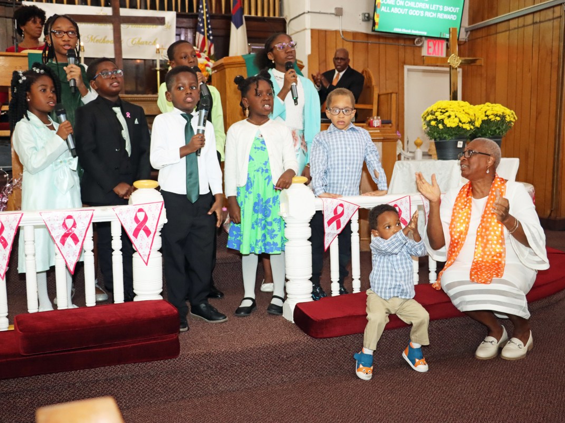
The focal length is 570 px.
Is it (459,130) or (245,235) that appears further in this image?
(459,130)

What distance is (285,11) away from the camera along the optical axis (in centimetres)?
826

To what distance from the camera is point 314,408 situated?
2.43 meters

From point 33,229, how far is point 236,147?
1121 millimetres

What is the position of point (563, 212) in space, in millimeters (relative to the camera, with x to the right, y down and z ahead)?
(3520, 10, 7165)

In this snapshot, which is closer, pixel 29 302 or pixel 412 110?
pixel 29 302

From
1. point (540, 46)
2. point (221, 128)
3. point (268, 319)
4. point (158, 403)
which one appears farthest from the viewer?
point (540, 46)

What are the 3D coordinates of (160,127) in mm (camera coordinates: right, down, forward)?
(-621, -431, 2888)

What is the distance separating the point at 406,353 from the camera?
2863 mm

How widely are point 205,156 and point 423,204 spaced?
4.20ft

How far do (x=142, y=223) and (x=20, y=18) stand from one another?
2.51 m

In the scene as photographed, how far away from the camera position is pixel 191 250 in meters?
3.02

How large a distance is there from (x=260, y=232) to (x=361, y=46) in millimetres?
5617

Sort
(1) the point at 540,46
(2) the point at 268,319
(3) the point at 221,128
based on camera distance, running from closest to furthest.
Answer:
(2) the point at 268,319 → (3) the point at 221,128 → (1) the point at 540,46

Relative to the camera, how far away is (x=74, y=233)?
263 cm

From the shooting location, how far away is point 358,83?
6.34 meters

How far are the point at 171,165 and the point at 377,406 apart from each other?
1529mm

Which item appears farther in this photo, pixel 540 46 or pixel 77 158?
pixel 540 46

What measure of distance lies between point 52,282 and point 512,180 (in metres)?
3.11

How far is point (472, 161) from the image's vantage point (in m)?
2.91

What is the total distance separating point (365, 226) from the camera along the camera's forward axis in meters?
4.98

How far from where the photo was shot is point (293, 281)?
300 centimetres

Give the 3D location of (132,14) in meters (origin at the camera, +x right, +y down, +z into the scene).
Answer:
(-1.95, -2.57, 7.35)
